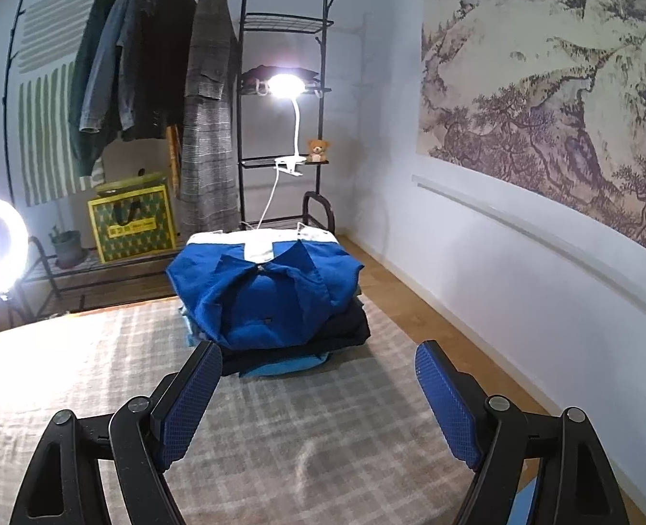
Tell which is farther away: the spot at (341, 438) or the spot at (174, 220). the spot at (174, 220)
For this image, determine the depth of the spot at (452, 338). about 1.036 meters
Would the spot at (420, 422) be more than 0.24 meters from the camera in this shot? yes
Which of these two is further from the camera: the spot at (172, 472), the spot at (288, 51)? the spot at (288, 51)
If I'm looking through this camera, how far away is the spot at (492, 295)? about 0.902 meters
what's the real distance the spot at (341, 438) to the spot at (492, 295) about 0.786 meters
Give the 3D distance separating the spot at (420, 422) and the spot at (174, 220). about 1.060 meters
